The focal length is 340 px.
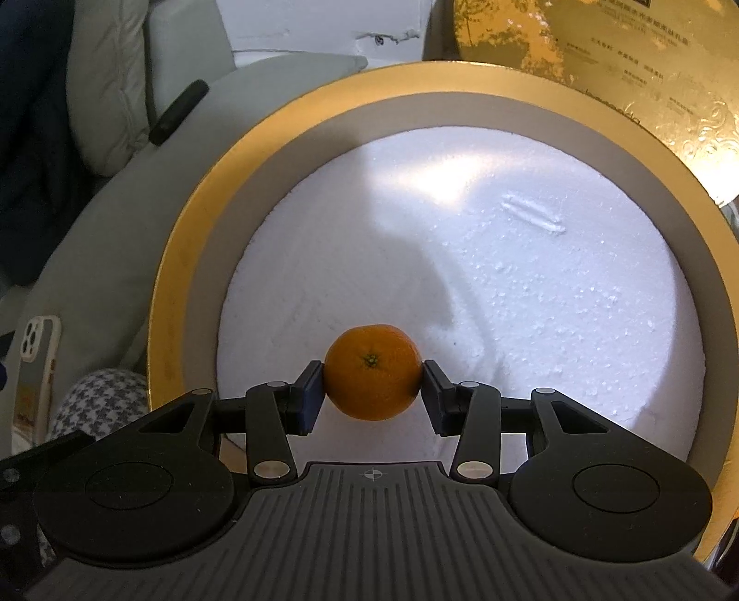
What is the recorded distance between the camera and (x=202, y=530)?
40mm

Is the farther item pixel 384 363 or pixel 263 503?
pixel 384 363

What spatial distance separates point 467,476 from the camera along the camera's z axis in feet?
0.19

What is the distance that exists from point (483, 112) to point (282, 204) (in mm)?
175

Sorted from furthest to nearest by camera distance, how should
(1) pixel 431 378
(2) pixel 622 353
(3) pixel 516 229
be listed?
(3) pixel 516 229, (2) pixel 622 353, (1) pixel 431 378

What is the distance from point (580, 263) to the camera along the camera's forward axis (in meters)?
0.21

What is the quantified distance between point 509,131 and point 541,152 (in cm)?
3.2

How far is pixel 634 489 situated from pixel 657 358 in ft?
0.65

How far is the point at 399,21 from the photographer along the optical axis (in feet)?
1.00

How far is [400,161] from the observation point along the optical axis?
246 mm

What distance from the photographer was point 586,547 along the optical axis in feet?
0.11

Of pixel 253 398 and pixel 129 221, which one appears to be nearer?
pixel 253 398

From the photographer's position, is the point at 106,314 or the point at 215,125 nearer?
the point at 106,314

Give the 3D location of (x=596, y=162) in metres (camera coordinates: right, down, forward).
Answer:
(0.186, -0.114, 0.233)

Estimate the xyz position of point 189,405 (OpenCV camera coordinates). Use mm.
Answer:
(-50, 29, 79)

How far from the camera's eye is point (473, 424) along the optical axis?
7.5 cm

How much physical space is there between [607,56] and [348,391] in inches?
13.98

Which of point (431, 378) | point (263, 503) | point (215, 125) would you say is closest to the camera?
point (263, 503)

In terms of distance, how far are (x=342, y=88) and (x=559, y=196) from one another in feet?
0.59

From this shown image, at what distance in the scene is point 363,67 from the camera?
0.38 m

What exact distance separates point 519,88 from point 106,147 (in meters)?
0.49

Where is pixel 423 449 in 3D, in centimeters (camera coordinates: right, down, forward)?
(2.4, 8.0, 17.0)

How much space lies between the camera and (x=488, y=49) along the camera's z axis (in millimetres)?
260
